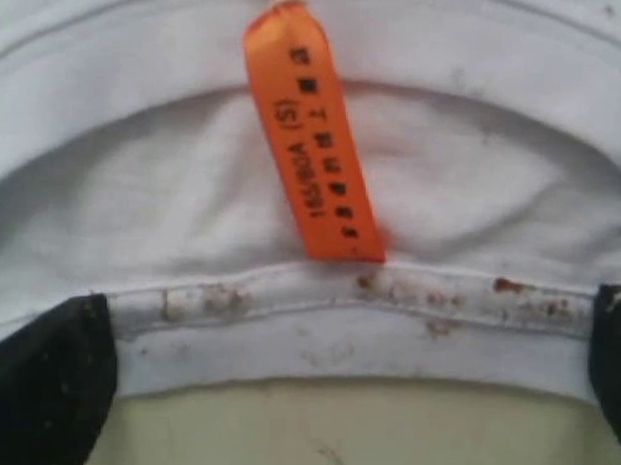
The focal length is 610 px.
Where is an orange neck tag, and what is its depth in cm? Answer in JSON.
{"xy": [312, 132], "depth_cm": 9.4}
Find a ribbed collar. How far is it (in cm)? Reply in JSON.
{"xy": [360, 326], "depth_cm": 12.1}
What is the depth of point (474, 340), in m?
0.12
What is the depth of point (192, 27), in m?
0.10
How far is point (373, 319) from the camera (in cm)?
12.0
